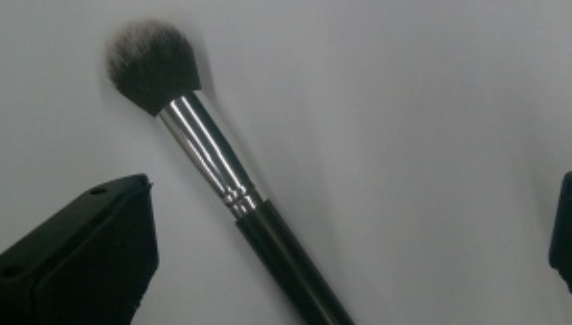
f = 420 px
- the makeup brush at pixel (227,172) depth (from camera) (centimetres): 16.6
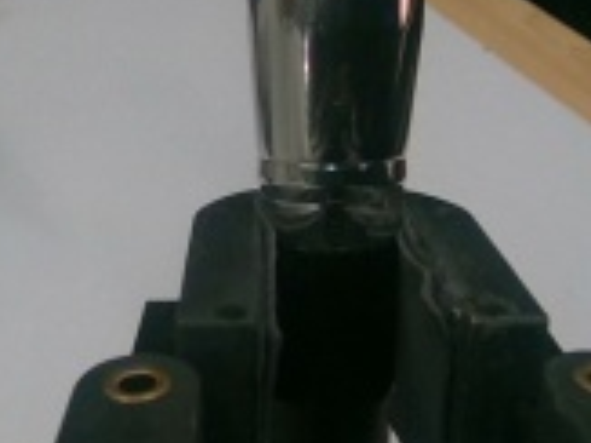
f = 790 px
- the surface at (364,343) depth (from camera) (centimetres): 8.5
